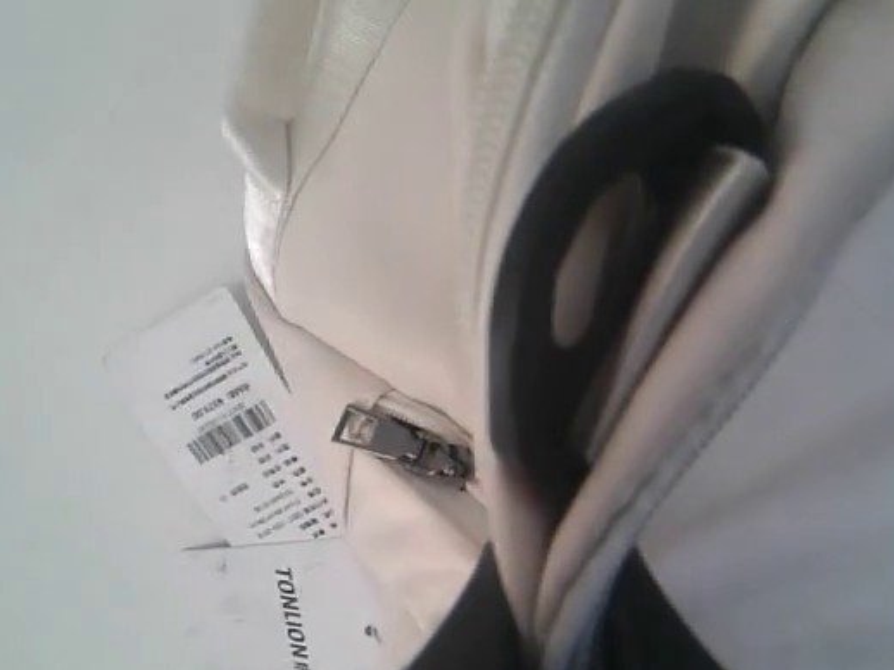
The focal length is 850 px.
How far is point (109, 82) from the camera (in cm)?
27.3
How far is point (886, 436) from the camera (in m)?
0.270
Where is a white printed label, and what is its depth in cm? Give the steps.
Position in the image: (199, 380)
Edge pixels: (163, 319), (288, 541)
Span in pixels = √((288 − 163)² + (541 − 319)²) = 255 px
Real span ≈ 8.5 cm
Distance from the camera = focal length × real span / span in pixels = 850 × 8.5 / 255 = 28.3 cm
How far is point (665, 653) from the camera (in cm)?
8.5
